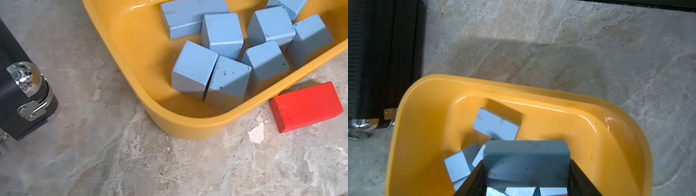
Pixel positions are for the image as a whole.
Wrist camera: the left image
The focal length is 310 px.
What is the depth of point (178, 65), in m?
0.255
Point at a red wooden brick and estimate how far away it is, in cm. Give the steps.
Location: (305, 105)
Edges: (274, 115), (338, 97)
Apparent size = sqrt((338 - 274)^2 + (115 - 97)^2) = 66 px
Real size ≈ 6.3 cm
Distance = focal length * real size / apparent size = 310 * 6.3 / 66 = 29.6 cm
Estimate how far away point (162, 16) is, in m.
0.296
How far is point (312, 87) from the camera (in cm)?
28.5
